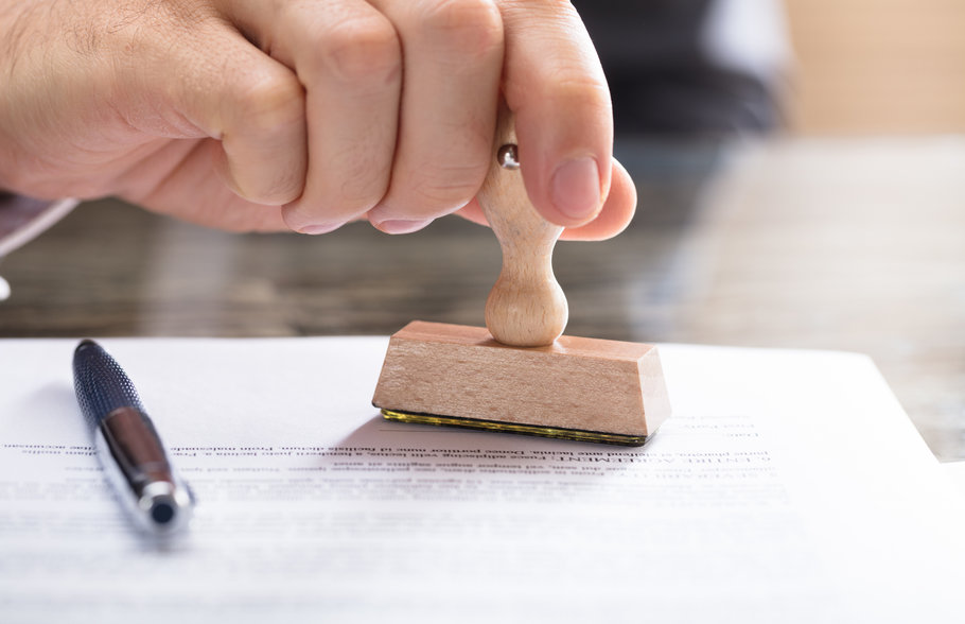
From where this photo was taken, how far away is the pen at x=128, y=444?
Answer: 32.5 centimeters
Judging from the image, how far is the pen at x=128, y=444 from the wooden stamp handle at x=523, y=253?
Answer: 11.1 centimeters
